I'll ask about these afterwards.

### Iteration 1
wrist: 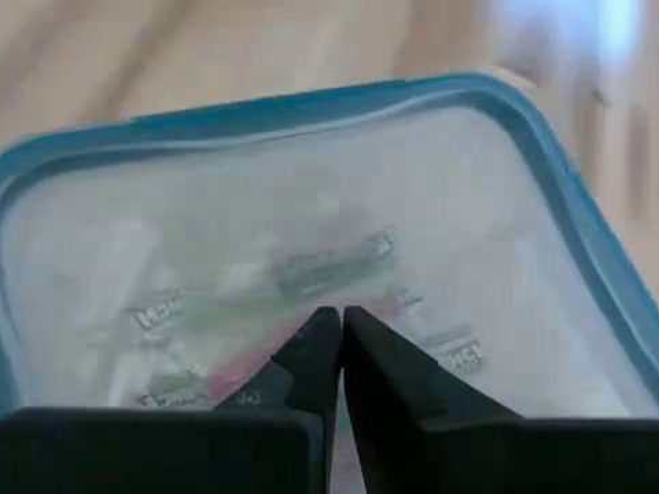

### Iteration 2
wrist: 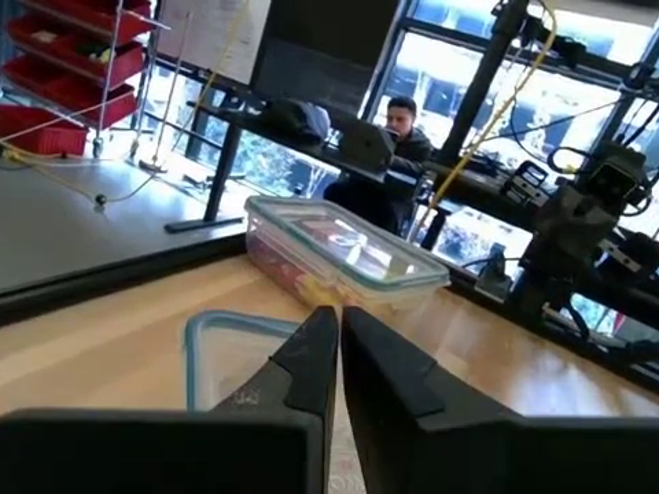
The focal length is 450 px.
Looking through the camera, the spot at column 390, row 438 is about 0.070 metres away.
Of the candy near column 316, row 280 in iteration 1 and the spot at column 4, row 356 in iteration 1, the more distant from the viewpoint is the candy near column 316, row 280 in iteration 1.
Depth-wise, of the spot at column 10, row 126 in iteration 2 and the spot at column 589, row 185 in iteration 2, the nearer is the spot at column 589, row 185 in iteration 2.
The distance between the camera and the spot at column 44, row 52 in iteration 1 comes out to 0.174 metres.
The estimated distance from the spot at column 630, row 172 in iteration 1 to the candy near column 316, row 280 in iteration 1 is 0.187 metres.
